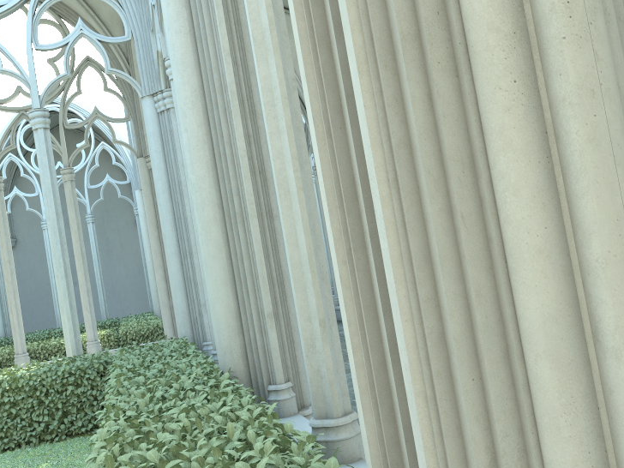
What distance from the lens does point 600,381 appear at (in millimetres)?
1457

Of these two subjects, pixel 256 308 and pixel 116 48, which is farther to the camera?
pixel 116 48

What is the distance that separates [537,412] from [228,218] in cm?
393

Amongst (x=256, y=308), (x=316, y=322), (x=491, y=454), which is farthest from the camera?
(x=256, y=308)

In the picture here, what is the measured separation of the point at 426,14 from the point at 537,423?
844 mm

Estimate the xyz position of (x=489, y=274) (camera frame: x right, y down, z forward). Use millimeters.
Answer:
(355, 82, 1542)

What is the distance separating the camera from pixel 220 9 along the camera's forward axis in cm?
518

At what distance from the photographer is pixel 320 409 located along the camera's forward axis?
3.76 metres

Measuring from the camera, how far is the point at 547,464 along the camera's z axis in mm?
1488

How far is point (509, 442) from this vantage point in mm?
1525

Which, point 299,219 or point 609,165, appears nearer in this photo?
point 609,165

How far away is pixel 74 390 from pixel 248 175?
445 centimetres

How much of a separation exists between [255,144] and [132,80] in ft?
16.8

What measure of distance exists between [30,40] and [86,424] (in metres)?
4.84

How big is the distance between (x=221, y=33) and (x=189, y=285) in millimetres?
5020

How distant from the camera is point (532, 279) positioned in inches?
58.0

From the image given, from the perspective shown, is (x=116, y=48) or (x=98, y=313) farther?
(x=98, y=313)

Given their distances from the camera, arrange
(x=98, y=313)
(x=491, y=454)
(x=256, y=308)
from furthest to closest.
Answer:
(x=98, y=313) → (x=256, y=308) → (x=491, y=454)

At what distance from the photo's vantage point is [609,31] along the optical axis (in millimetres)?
1532

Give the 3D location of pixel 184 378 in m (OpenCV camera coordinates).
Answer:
(-0.85, 0.96, 5.06)

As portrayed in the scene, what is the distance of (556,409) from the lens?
146cm

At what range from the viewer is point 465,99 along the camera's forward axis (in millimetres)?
1542

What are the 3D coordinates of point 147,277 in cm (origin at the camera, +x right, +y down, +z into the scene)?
(-483, 127, 2208)
